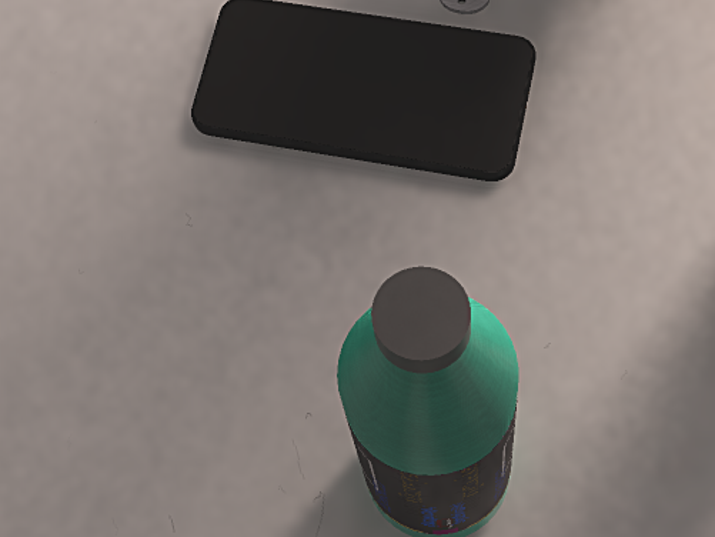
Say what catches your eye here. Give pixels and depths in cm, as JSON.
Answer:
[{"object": "bottle", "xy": [431, 404], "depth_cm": 45.8}, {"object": "phone", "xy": [366, 87], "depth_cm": 67.7}]

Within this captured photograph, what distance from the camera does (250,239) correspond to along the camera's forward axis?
662 millimetres

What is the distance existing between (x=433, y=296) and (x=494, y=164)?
233 millimetres

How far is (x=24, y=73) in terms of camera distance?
70.5 cm

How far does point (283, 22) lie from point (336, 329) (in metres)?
0.16

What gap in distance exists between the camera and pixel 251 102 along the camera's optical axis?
0.68 metres

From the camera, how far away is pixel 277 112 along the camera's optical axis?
676 mm

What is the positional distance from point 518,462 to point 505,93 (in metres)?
0.17

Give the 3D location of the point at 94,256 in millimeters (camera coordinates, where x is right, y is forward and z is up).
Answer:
(-122, 665, 6)

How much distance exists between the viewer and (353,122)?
0.67m

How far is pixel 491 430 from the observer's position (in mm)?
478

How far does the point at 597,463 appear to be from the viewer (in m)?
0.61

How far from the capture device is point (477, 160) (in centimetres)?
65.9

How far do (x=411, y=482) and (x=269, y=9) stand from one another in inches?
11.15

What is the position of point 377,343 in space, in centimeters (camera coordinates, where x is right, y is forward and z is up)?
(0.6, 44.3, -2.3)
